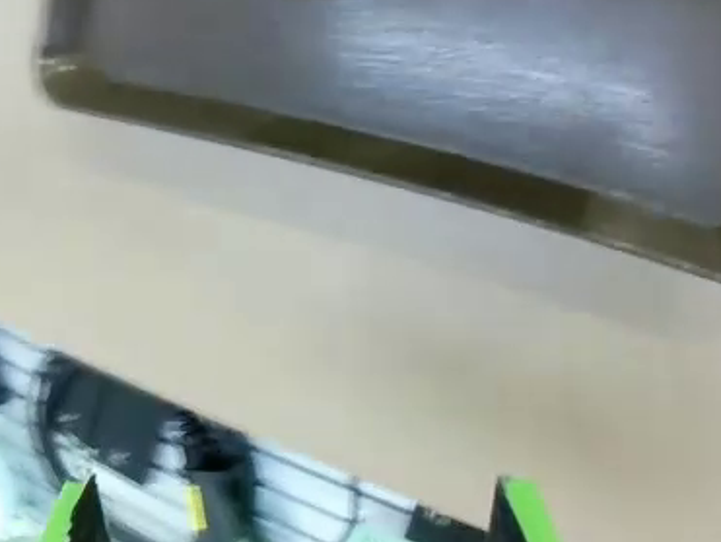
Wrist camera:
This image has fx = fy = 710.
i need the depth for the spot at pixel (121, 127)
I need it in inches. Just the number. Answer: 14.7
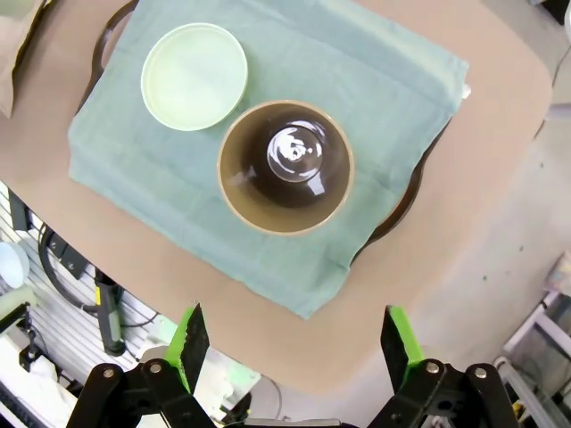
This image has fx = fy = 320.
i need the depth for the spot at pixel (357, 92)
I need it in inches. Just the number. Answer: 12.8
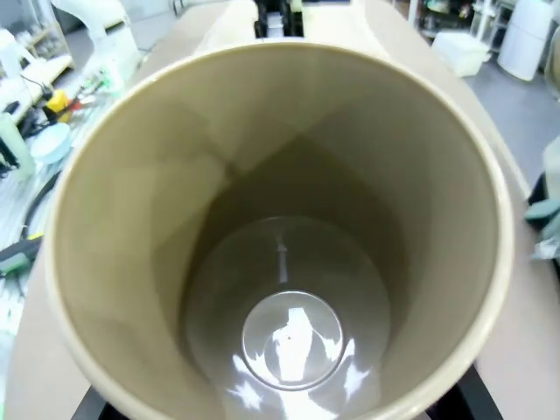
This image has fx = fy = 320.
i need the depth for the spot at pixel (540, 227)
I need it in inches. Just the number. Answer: 11.2
